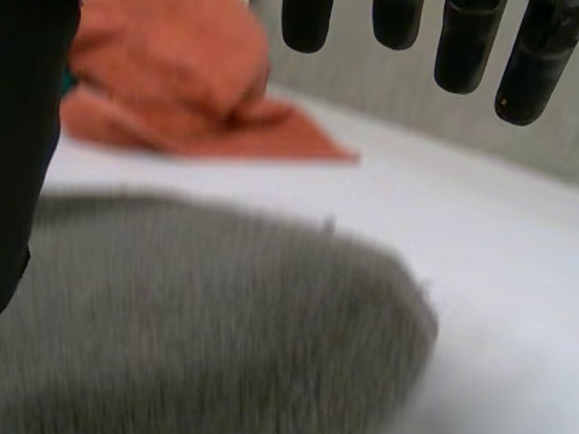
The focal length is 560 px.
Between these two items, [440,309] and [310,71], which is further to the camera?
[310,71]

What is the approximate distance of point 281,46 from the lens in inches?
34.92

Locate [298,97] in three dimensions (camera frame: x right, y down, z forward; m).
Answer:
(0.014, -0.182, 0.865)

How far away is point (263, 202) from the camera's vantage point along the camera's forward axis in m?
0.41

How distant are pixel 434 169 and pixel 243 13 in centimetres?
26.1

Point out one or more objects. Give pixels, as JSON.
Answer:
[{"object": "grey towel", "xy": [148, 393]}]

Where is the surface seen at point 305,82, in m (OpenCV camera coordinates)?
(0.025, -0.205, 0.869)

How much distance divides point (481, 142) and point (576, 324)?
41.5cm

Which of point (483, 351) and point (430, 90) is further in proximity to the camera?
point (430, 90)

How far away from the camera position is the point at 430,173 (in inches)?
22.12

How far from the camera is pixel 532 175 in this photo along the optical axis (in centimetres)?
64.5

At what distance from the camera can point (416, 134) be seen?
752 mm

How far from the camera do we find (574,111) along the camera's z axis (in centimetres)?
61.5

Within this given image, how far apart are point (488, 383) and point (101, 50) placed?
392mm

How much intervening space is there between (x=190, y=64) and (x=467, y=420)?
0.38 metres

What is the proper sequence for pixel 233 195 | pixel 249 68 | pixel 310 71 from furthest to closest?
pixel 310 71 → pixel 249 68 → pixel 233 195

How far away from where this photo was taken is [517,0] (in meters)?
0.64

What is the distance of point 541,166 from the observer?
25.58 inches
